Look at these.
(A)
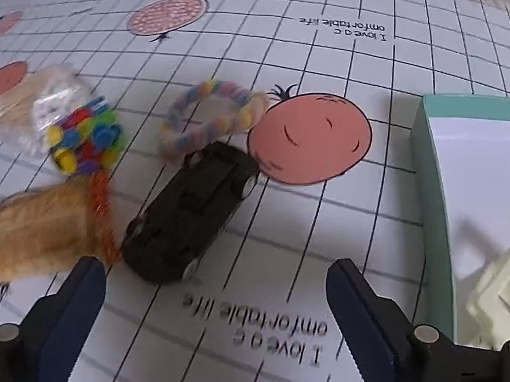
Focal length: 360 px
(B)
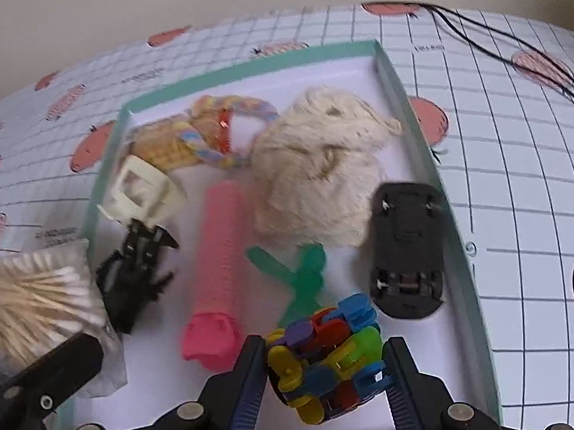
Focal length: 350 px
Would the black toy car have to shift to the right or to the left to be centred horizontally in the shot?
left

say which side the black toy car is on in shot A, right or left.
left

